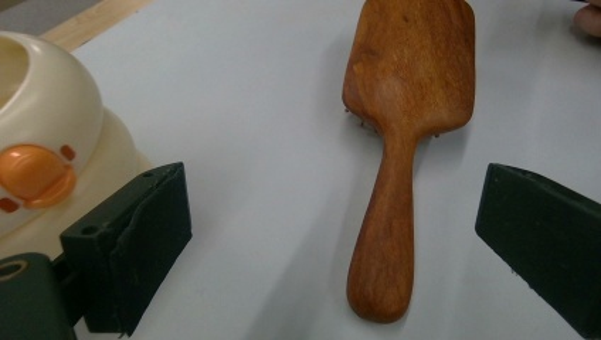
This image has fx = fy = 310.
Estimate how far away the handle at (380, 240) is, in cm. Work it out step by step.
Physical span ≈ 8.4 cm
Edges: (380, 322), (381, 160)
Span in pixels = √((381 - 380)² + (322 - 160)²) = 162 px
Distance from the camera = focal length · physical span / span in pixels = 310 · 8.4 / 162 = 16.1 cm
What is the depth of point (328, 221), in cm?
18.1
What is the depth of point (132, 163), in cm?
15.0
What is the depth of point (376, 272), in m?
0.146
